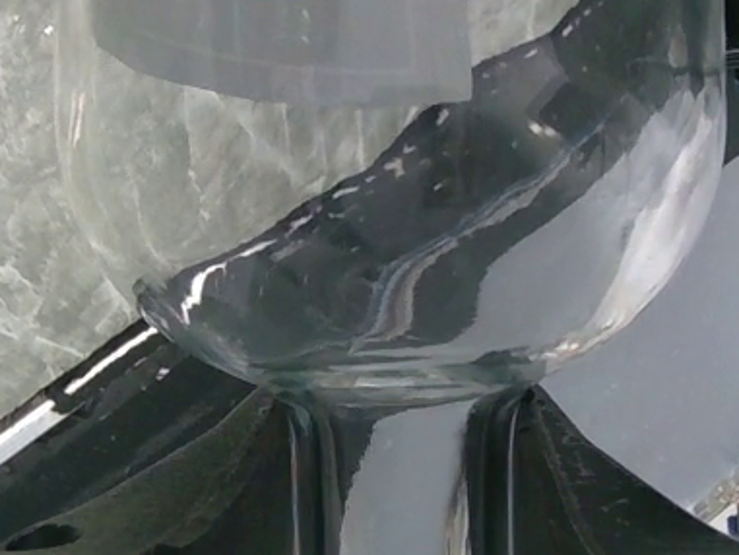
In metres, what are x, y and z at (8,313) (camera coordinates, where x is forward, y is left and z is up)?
(0.251, 0.103, -0.010)

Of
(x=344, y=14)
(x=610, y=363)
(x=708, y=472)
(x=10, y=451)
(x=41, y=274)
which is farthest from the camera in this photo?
(x=708, y=472)

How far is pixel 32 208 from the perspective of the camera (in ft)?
0.767

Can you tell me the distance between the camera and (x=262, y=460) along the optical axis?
9.8 centimetres

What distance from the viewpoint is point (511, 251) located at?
0.111m

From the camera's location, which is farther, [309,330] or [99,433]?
[99,433]

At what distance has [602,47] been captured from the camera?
10.9 cm

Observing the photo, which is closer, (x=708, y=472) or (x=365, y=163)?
(x=365, y=163)

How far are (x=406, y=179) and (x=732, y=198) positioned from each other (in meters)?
0.338

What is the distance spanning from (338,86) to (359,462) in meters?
0.053

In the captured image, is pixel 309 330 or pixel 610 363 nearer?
pixel 309 330

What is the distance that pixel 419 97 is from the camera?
0.350ft

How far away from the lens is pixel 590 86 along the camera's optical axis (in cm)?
10.9

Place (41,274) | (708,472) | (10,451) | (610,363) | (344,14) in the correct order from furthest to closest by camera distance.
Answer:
(708,472) > (610,363) > (10,451) > (41,274) > (344,14)

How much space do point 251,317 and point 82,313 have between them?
162mm

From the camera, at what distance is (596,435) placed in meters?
0.485

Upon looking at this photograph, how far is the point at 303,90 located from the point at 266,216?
0.68 inches

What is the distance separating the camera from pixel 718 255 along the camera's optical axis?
1.394 ft

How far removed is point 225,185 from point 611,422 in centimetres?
41.6

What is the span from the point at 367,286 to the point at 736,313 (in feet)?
1.402

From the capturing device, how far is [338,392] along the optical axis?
0.119 metres

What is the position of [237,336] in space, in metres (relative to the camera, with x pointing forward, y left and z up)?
(0.118, 0.018, -0.008)

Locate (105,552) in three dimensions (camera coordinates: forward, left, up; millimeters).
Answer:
(68, 21, -22)
